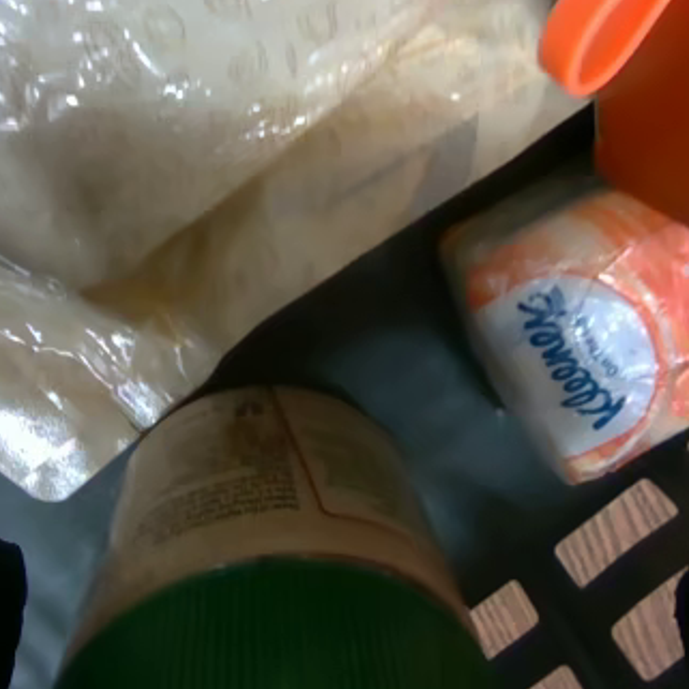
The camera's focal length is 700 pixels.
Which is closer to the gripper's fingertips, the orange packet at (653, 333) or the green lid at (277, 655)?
green lid
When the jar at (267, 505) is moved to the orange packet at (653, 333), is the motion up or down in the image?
up
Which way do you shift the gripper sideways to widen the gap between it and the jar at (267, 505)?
right
